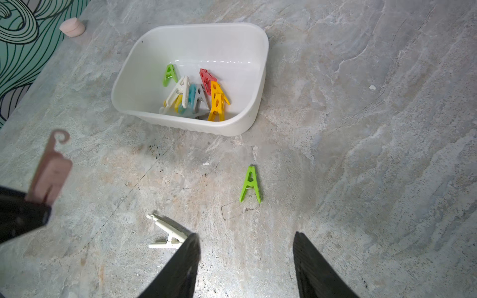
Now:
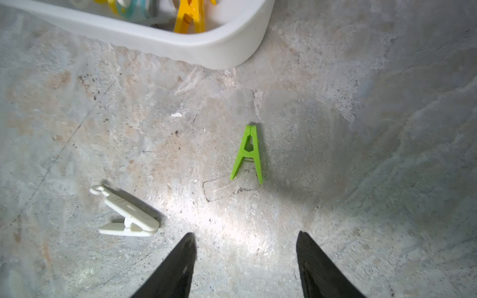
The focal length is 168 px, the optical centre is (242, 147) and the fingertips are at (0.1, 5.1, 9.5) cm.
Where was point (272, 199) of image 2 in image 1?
[268, 214]
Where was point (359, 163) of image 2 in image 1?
[321, 185]
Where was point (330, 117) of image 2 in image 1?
[299, 158]
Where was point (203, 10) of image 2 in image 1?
[223, 108]
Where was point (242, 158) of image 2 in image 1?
[246, 186]
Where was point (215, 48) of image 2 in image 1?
[230, 126]
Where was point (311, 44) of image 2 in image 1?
[282, 120]
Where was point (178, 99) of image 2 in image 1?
[207, 154]
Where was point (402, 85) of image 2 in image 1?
[337, 137]
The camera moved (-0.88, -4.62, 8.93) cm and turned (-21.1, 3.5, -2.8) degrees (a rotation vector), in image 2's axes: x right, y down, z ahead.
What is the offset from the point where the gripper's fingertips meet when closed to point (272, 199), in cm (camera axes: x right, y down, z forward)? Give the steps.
Match in image 1: (268, 214)
Lens distortion: small
Corrected for the turn = (268, 214) rotated by (21.1, -3.5, 2.8) degrees = (254, 150)
Parallax in y = 150 − 199 = -49 px
Pixels from centre = 150 − 147 = 3 px
Depth = (focal length × move down − pixels from centre × move ahead) / parallax = (168 × (-4.62) − 3 × 8.93) / (-49) = (-776.16 − 26.79) / (-49) = -802.95 / (-49) = 16.4 cm
Right of the camera ≈ 2.9 cm
Down from the camera ≈ 4.8 cm
From the fingertips = (right, down, depth) − fingertips = (2.9, 4.8, 16.4) − (0.1, 5.1, 9.5) = (2.8, -0.3, 6.9) cm
If I closed now, would that point be between the fingertips? no
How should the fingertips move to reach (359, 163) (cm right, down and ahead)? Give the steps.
Match in image 1: (321, 185)
Lens distortion: small
Corrected for the turn = (321, 185) rotated by (21.1, -3.5, 2.8) degrees = (307, 126)
Parallax in x = 307 − 359 = -52 px
Pixels from centre = 307 − 242 = 65 px
Depth = (focal length × move right − pixels from centre × move ahead) / parallax = (168 × (-0.88) − 65 × 8.93) / (-52) = (-147.84 − 580.45) / (-52) = -728.29 / (-52) = 14.0 cm
Right of the camera = (x − centre x) × depth / focal length = (359 − 242) × 14.0 / 168 = 9.8 cm
Down from the camera = (y − centre y) × depth / focal length = (163 − 147) × 14.0 / 168 = 1.3 cm
From the fingertips = (right, down, depth) − fingertips = (9.8, 1.3, 14.0) − (0.1, 5.1, 9.5) = (9.7, -3.8, 4.5) cm
If I closed now, would that point be between the fingertips? no
